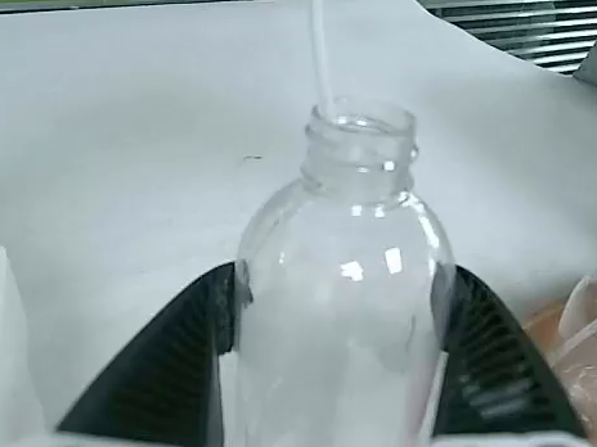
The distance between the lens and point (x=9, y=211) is 33.2 cm.
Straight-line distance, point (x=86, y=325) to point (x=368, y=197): 19.9 cm.
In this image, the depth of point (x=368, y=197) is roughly 11.9 cm.
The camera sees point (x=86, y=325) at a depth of 27.6 cm.
